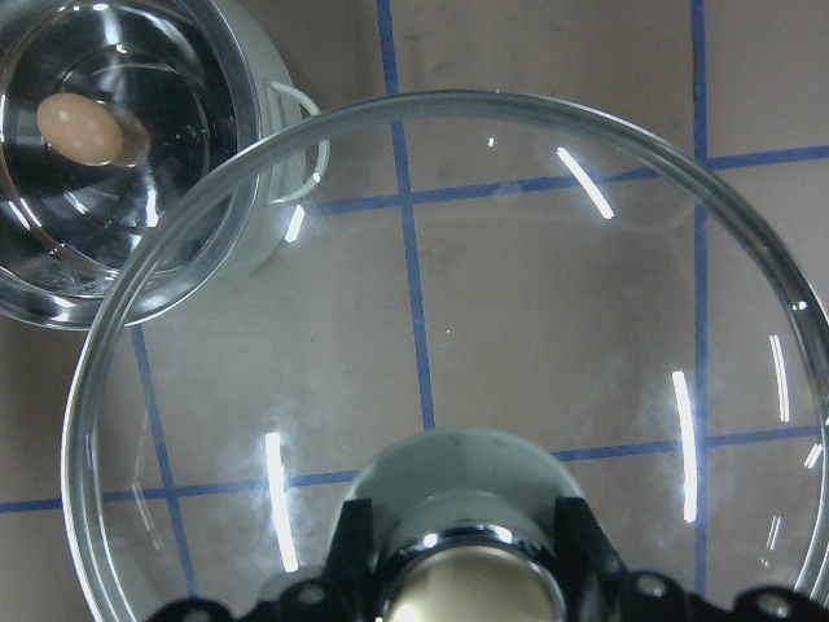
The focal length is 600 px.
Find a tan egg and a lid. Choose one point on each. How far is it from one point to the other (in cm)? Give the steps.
Tan egg: at (82, 130), depth ~ 40.3 cm
Lid: at (505, 262), depth ~ 49.7 cm
Difference across the image ~ 31.0 cm
Depth difference = 49.7 - 40.3 = 9.4 cm
Straight-line distance = sqrt(difference across the image**2 + depth difference**2) = sqrt(31.0**2 + 9.4**2) = 32.4 cm
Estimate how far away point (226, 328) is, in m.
0.512
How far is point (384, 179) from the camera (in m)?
0.484
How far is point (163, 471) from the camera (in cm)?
54.0
